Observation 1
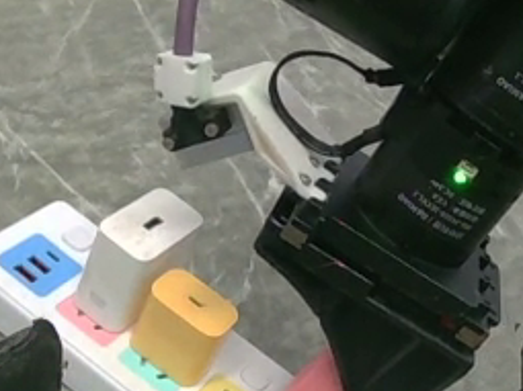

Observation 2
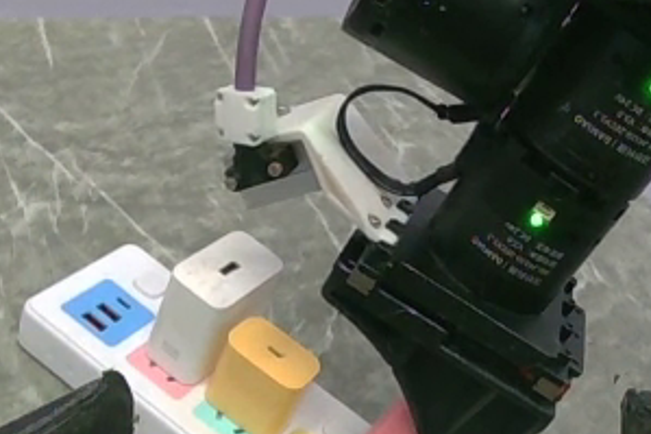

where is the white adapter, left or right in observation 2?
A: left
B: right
A
